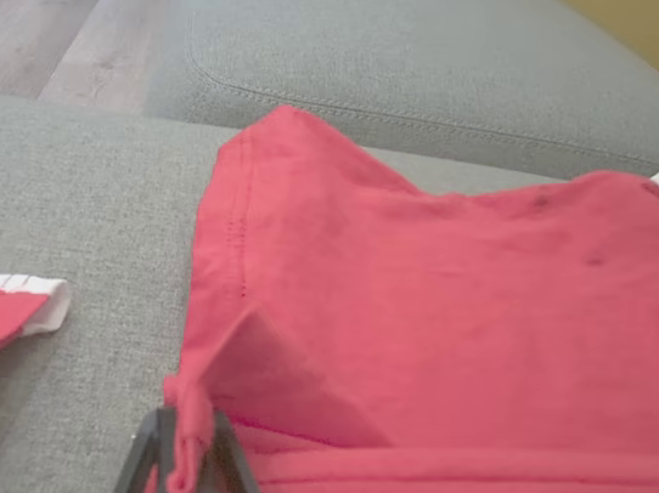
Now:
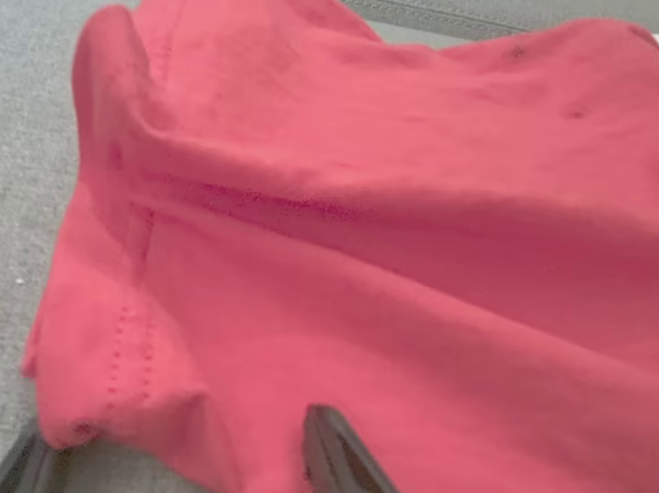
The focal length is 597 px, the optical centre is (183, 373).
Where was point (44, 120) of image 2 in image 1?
[141, 285]
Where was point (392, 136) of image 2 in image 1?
[431, 291]
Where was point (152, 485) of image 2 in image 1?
out of view
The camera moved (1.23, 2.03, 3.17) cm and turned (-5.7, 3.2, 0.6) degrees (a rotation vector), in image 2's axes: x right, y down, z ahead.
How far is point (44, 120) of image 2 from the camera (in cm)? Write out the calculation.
Same point in image 1: (141, 285)
Lens distortion: small
With the camera's turn undone = (141, 285) rotated by (5.7, -3.2, -0.6) degrees = (105, 223)
Disparity in y = 223 - 120 = 103 px
Pixels from centre = 223 - 373 = -150 px
Depth = (focal length * move down - pixels from centre * move ahead) / disparity = (597 * 2.03 - (-150) * 3.17) / 103 = (1211.91 - (-475.5)) / 103 = 1687.41 / 103 = 16.4 cm
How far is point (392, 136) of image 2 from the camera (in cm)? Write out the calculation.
Same point in image 1: (431, 291)
Lens distortion: small
With the camera's turn undone = (431, 291) rotated by (5.7, -3.2, -0.6) degrees = (396, 229)
Disparity in y = 229 - 136 = 93 px
Pixels from centre = 229 - 373 = -144 px
Depth = (focal length * move down - pixels from centre * move ahead) / disparity = (597 * 2.03 - (-144) * 3.17) / 93 = (1211.91 - (-456.48)) / 93 = 1668.39 / 93 = 17.9 cm
